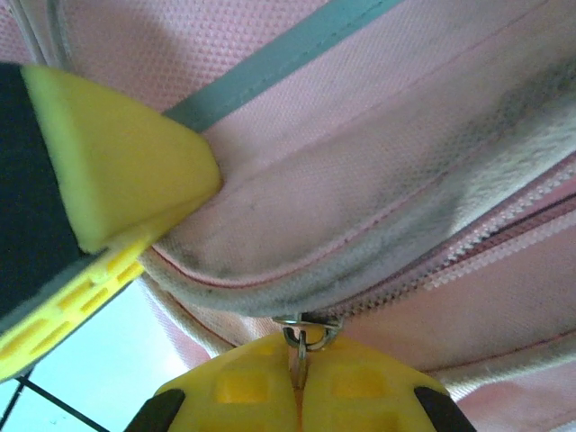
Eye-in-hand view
pixel (96, 116) camera depth = 0.063 m
pixel (131, 130) / pixel (96, 116) distance = 0.007 m
pixel (100, 252) distance from lens = 0.058 m
pixel (269, 370) z-depth = 0.071 m
pixel (48, 162) distance to camera = 0.057 m
